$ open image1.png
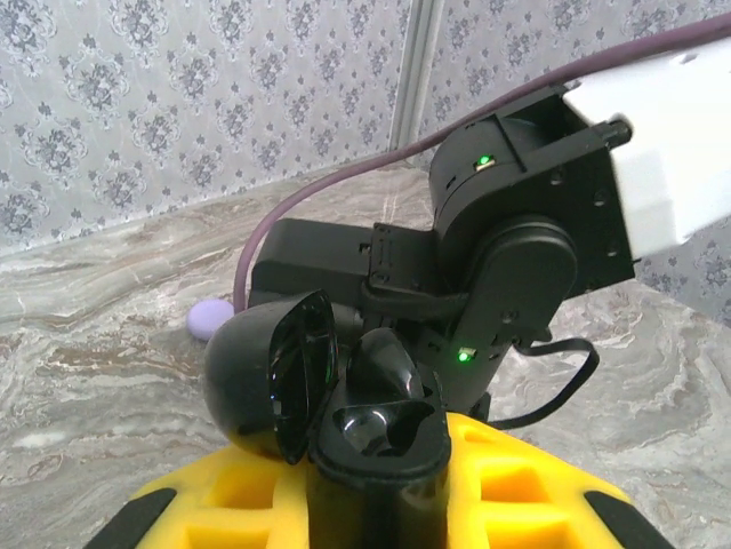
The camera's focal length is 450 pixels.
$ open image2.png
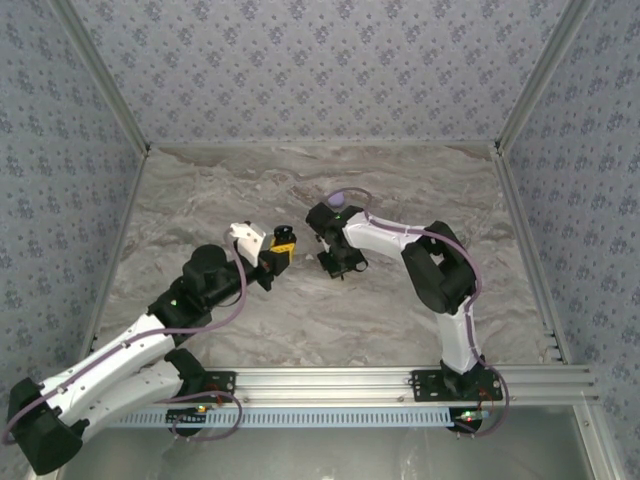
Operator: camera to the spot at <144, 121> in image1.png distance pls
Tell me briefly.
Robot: 562 millimetres from the camera.
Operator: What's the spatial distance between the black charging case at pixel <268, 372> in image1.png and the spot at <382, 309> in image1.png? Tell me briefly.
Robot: They're about 131 millimetres apart.
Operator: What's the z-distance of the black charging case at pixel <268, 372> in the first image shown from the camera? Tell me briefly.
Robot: 59 millimetres.
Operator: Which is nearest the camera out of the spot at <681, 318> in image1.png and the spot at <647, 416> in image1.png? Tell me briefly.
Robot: The spot at <647, 416> in image1.png, it seems.
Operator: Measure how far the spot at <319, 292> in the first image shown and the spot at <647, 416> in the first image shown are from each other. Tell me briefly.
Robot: Straight line: 470 millimetres.
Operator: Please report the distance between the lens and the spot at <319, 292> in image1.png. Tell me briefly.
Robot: The camera is 90 millimetres from the spot at <319, 292> in image1.png.
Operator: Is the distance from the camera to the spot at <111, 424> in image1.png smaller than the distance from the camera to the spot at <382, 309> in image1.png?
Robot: no
